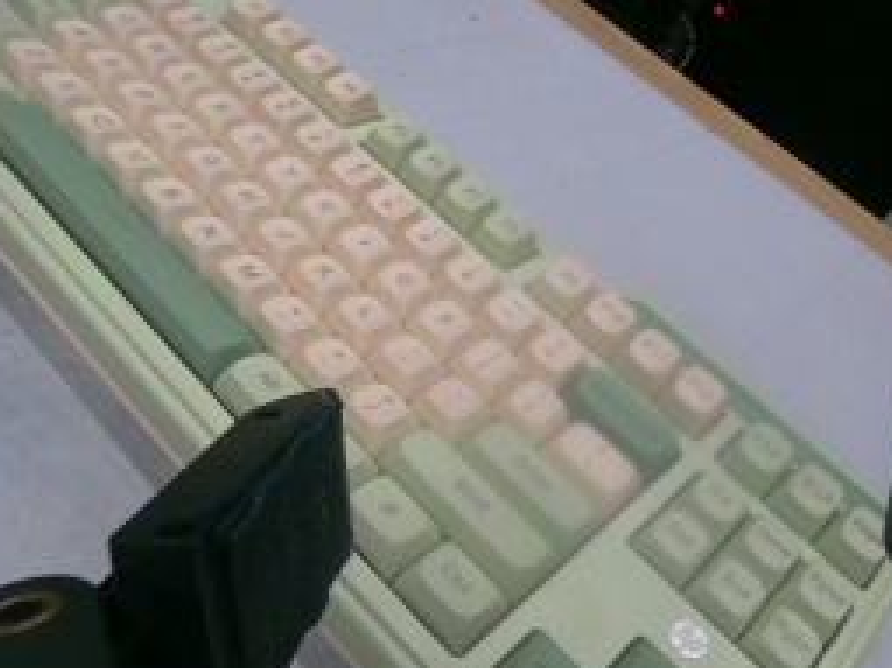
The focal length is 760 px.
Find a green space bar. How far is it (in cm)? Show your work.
Location: (99, 215)
Opposite edges: (92, 255), (139, 213)
Size in pixels = √((139 - 92)² + (255 - 213)²) = 63 px
Actual size ≈ 1.7 cm
Distance = focal length · actual size / size in pixels = 760 · 1.7 / 63 = 20.5 cm
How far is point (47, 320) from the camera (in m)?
0.215
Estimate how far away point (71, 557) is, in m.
0.176
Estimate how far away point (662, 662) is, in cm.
18.1
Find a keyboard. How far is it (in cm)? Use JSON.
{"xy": [617, 582], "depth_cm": 19.7}
